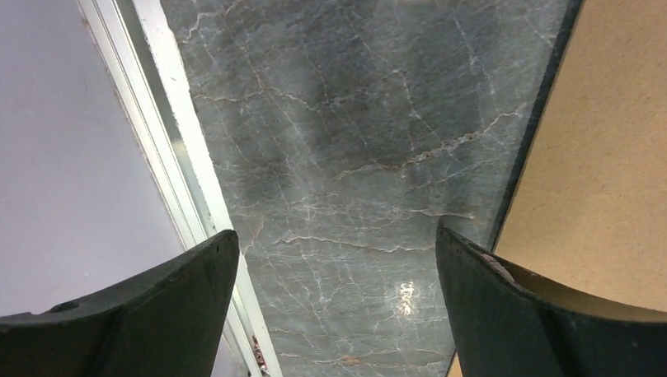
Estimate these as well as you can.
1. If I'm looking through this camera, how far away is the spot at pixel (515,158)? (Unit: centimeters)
12.3 centimeters.
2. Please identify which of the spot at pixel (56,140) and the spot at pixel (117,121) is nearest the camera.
The spot at pixel (56,140).
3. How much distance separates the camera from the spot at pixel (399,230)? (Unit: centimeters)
15.3 centimeters.
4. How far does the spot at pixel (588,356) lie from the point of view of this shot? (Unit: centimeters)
5.7 centimeters.
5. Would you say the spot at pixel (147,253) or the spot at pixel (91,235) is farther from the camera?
The spot at pixel (147,253).
